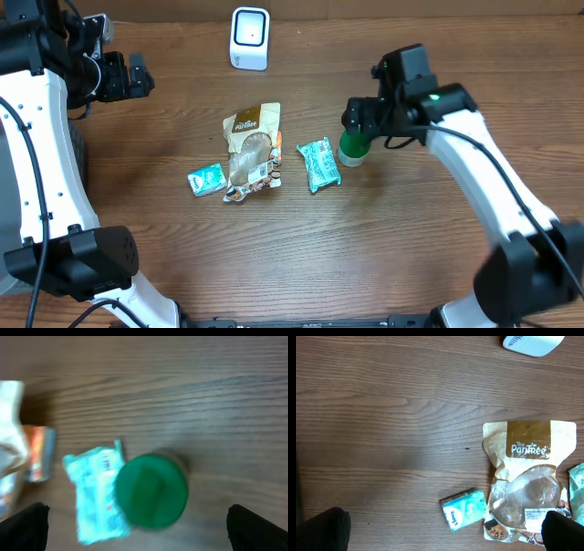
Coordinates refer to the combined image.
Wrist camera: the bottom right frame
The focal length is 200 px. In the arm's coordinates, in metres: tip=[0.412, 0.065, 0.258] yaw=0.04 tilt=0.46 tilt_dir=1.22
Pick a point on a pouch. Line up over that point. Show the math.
Pouch: pixel (530, 482)
Spot straight below the gripper: (416, 462)
Gap right in the image ≈ 0.195 m
Gap up in the image ≈ -0.032 m
Image right, in the arm's axes = (cos(yaw), sin(yaw)) = (cos(0.04), sin(0.04)) = (0.999, 0.040)
Image up, in the arm's axes = (-sin(yaw), cos(yaw)) = (-0.040, 0.999)
Move = gap right · image right + gap up · image up = 0.195 · (0.999, 0.040) + (-0.032) · (-0.040, 0.999) = (0.196, -0.024) m
New position = tip + move = (0.412, 0.065) + (0.196, -0.024) = (0.608, 0.041) m
Length of the move = √(0.196² + (-0.024)²) = 0.197 m
Lined up to begin with (within 0.02 m)? 0.197 ≥ 0.02, so no
